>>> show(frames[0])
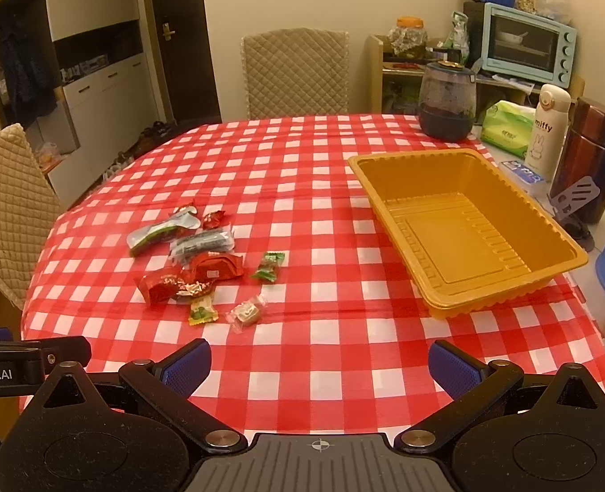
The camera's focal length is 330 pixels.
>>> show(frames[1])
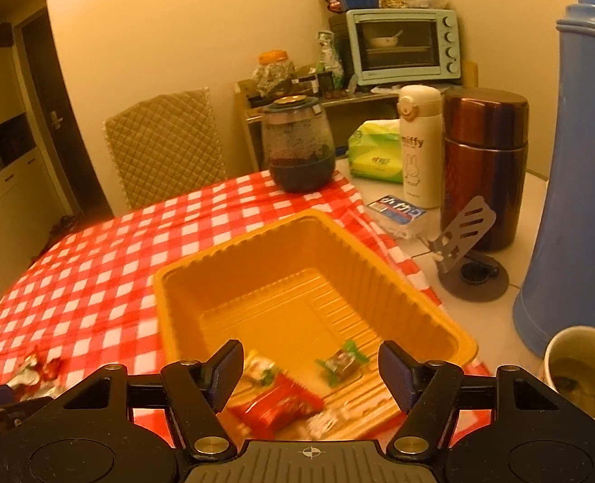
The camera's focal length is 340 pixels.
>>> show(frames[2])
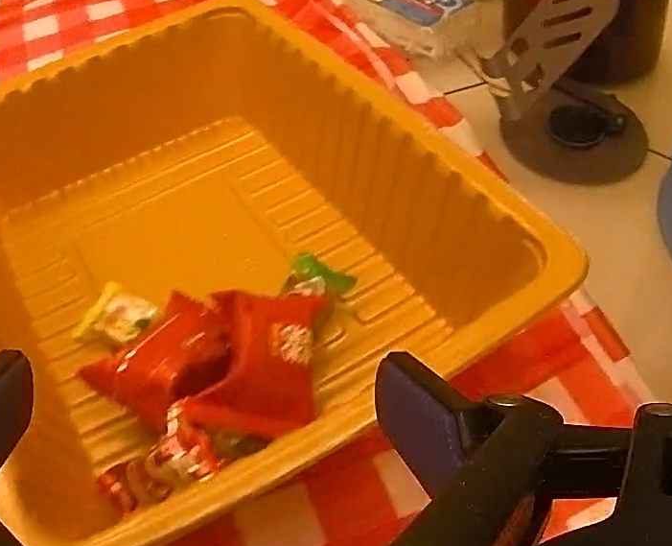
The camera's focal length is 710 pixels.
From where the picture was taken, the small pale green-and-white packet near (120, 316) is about 30.3 centimeters away.
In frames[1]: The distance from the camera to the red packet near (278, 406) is 24.1 centimeters.
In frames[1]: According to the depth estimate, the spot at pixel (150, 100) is 109.6 centimeters from the camera.
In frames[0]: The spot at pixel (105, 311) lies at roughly 35.1 centimeters from the camera.
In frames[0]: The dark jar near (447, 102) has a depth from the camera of 58.2 centimeters.
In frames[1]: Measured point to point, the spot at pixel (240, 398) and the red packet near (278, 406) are 6.0 centimeters apart.
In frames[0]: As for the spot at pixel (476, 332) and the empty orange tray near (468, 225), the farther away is the empty orange tray near (468, 225).
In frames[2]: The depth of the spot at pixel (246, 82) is 39.8 centimeters.
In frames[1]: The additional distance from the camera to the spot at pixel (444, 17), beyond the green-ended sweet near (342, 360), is 70.3 centimeters.
